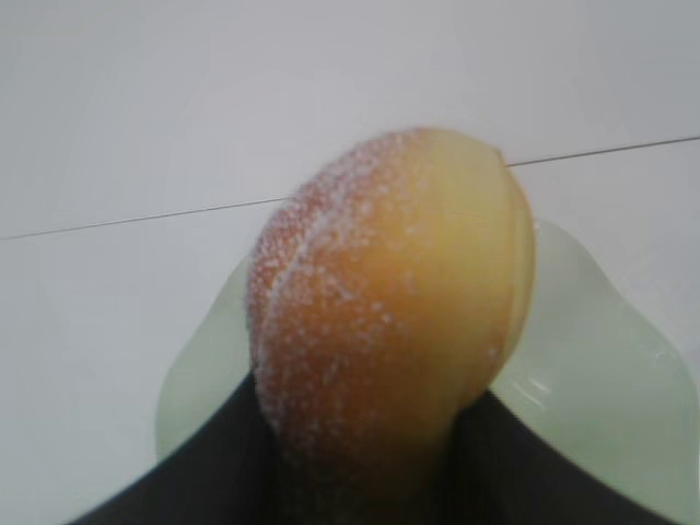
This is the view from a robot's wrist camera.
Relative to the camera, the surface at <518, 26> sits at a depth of 345 mm.
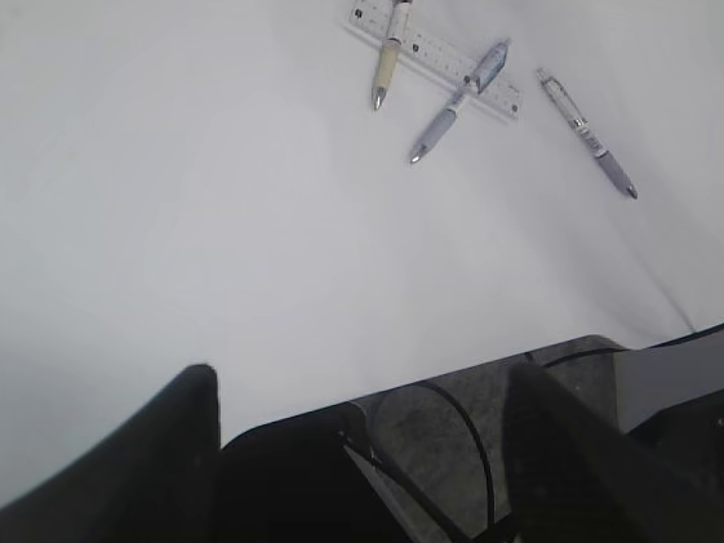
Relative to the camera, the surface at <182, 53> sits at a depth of 397 mm.
